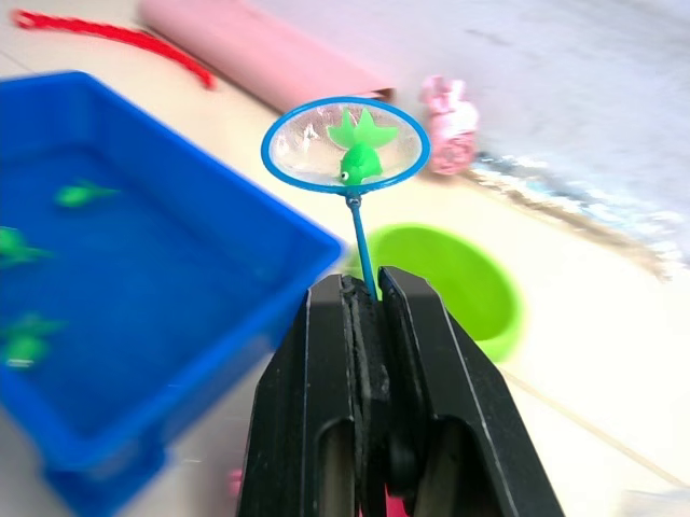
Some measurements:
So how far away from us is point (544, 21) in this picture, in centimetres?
50.3 cm, roughly.
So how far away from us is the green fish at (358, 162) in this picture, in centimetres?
17.3 cm, roughly.
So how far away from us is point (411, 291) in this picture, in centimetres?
7.7 cm, roughly.
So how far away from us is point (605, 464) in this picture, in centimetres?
31.1 cm, roughly.
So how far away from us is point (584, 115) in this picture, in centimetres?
52.5 cm, roughly.
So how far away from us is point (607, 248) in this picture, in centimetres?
54.1 cm, roughly.
